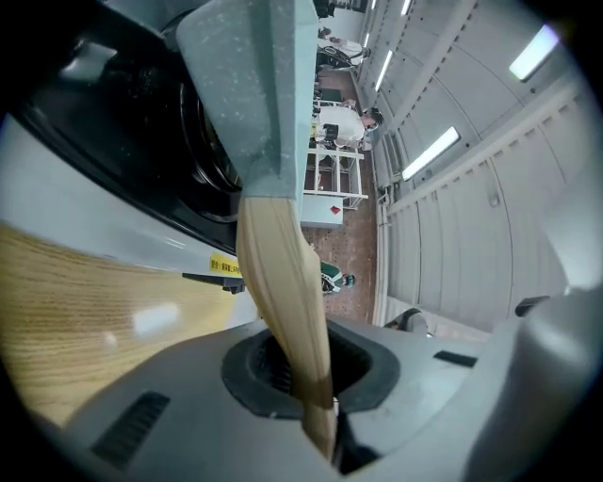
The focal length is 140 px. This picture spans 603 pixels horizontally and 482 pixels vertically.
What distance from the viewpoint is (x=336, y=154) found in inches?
96.21

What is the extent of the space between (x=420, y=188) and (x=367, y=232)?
51.76 inches

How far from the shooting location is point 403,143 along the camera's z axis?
2202 mm

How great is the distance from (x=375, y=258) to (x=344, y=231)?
866mm

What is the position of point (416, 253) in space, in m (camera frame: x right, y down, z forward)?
(1.936, 0.191, 2.010)

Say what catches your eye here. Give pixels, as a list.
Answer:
- wooden handle (278, 281)
- pan (250, 85)

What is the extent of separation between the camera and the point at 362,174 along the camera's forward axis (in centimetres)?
298.7

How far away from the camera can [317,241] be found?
9.053 ft

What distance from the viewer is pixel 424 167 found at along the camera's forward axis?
58.36 inches

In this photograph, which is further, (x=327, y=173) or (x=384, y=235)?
(x=327, y=173)

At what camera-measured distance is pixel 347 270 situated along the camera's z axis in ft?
8.835

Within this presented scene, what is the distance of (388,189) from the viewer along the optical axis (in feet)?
8.450

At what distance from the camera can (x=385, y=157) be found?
252.0 cm

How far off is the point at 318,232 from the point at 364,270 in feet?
3.948

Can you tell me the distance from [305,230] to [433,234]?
222.1cm

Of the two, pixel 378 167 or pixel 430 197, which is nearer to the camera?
pixel 430 197

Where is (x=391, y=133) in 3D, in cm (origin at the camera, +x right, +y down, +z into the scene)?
(198.8, -244.2, 238.1)

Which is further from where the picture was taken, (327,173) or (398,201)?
(327,173)
